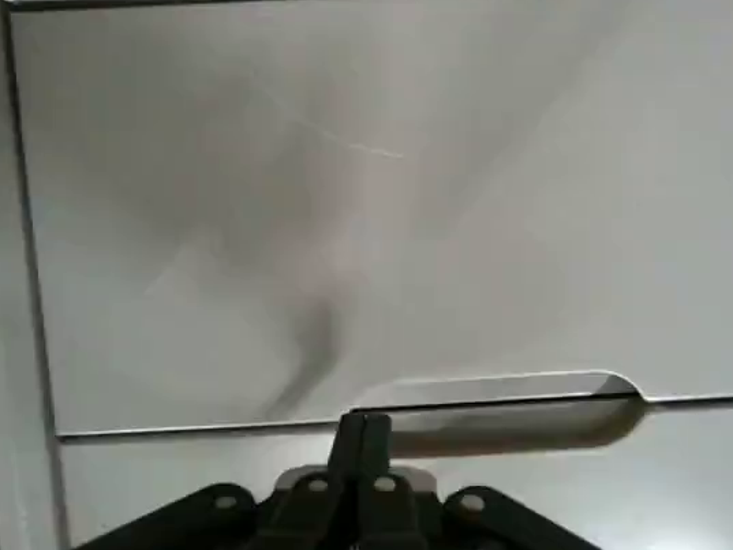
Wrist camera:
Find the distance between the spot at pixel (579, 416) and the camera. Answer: about 7.5 inches
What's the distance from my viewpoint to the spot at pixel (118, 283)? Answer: about 7.3 inches
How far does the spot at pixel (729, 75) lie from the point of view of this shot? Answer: about 6.7 inches
